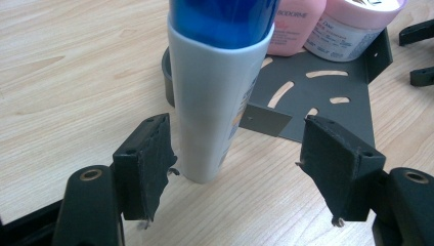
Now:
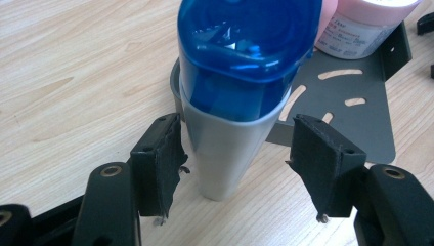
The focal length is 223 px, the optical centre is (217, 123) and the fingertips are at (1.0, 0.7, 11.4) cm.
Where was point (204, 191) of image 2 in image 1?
[187, 173]
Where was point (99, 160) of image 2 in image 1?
[84, 136]
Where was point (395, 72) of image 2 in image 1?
[378, 74]
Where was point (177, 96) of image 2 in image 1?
[169, 78]
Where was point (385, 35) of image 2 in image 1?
[369, 39]
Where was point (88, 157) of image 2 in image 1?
[72, 133]
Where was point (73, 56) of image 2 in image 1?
[66, 37]
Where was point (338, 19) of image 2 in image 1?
[326, 21]
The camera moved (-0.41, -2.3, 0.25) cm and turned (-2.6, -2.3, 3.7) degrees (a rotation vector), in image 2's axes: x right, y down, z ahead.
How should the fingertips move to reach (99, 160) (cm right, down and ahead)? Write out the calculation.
Match in image 1: (84, 136)
Lens distortion: small
With the camera's turn undone = (84, 136) rotated by (2.6, 2.3, -3.7) degrees = (97, 134)
Shift in y = 134 − 160 = -26 px
Pixels from centre = 134 − 123 = 11 px
Depth = (focal length × move down − pixels from centre × move ahead) / shift = (223 × (-2.3) − 11 × 0.25) / (-26) = (-512.9 − 2.75) / (-26) = -515.65 / (-26) = 19.8 cm
Right of the camera = (x − centre x) × depth / focal length = (99 − 217) × 19.8 / 223 = -10.5 cm
Down from the camera = (y − centre y) × depth / focal length = (160 − 123) × 19.8 / 223 = 3.3 cm
From the fingertips = (right, down, depth) − fingertips = (-10.5, 3.3, 19.8) − (1.0, 0.7, 11.4) = (-11.5, 2.6, 8.4) cm
Between the fingers? no
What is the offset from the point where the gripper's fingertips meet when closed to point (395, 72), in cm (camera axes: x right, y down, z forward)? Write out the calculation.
Match in image 1: (378, 74)
Lens distortion: small
With the camera's turn undone = (378, 74) rotated by (2.6, 2.3, -3.7) degrees = (390, 51)
Shift in y = 51 − 72 = -21 px
Pixels from centre = 51 − 123 = -72 px
Depth = (focal length × move down − pixels from centre × move ahead) / shift = (223 × (-2.3) − (-72) × 0.25) / (-21) = (-512.9 − (-18)) / (-21) = -494.9 / (-21) = 23.6 cm
Right of the camera ≈ 19.1 cm
Down from the camera ≈ -5.5 cm
From the fingertips = (right, down, depth) − fingertips = (19.1, -5.5, 23.6) − (1.0, 0.7, 11.4) = (18.1, -6.2, 12.2) cm
Between the fingers? no
